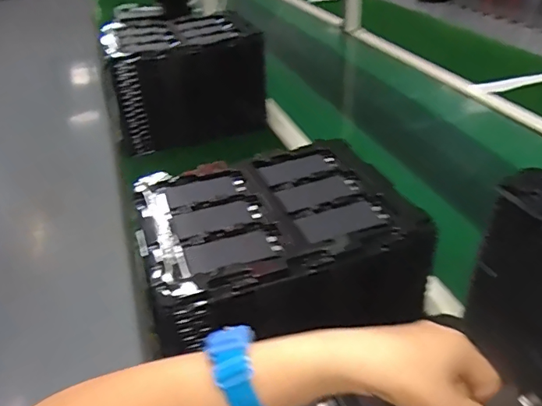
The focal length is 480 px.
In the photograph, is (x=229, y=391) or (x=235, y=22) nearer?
(x=229, y=391)

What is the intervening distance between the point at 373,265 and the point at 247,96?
0.49 meters

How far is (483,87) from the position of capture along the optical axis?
40.88 inches

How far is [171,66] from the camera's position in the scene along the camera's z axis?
791mm

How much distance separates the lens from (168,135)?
34.27 inches

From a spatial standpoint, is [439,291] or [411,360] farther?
[439,291]

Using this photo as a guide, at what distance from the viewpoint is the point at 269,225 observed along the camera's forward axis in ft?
1.63

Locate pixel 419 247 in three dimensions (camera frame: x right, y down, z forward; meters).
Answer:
(0.144, 0.043, 0.473)

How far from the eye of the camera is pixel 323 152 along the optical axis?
0.62 meters

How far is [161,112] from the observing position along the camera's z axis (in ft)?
2.72

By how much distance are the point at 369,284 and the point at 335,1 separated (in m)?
1.40

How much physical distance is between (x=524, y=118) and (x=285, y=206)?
2.249ft

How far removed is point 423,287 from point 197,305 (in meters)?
0.24

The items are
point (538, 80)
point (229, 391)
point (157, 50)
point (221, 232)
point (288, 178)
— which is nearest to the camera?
point (229, 391)

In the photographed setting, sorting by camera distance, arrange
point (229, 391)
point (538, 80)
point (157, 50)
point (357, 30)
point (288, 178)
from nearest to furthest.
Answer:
1. point (229, 391)
2. point (288, 178)
3. point (157, 50)
4. point (538, 80)
5. point (357, 30)

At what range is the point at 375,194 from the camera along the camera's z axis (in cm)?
51.8

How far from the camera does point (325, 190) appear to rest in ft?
1.76

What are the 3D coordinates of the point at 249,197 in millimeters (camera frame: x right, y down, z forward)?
(-24, -6, 540)

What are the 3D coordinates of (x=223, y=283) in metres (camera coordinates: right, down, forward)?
(-0.043, 0.072, 0.432)

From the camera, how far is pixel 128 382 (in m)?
0.32

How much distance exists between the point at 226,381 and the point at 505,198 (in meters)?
0.28

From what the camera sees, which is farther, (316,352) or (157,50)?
(157,50)

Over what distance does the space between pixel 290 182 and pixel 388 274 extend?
6.08 inches
